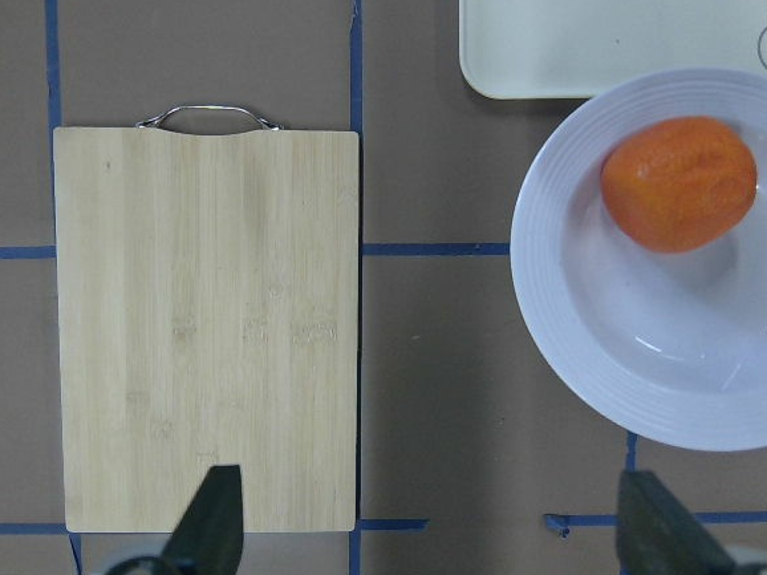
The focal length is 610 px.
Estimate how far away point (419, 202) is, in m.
0.51
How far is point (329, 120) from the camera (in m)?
0.51
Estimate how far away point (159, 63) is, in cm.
49.7
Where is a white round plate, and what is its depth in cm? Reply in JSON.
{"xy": [569, 323], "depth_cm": 44.8}
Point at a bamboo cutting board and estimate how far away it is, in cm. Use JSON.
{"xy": [210, 323], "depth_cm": 51.2}
